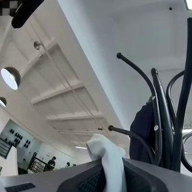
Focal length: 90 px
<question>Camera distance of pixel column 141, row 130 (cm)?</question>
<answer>The depth is 20.3 cm.</answer>
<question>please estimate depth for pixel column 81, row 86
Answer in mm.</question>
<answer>Pixel column 81, row 86 sits about 3137 mm away.</answer>
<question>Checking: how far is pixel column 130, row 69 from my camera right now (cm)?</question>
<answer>Depth: 231.0 cm.</answer>
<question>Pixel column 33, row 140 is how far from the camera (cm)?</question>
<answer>Estimated at 574.7 cm.</answer>
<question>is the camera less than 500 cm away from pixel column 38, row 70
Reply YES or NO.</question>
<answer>YES</answer>
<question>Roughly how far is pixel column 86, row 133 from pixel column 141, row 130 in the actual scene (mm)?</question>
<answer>I get 5431 mm.</answer>
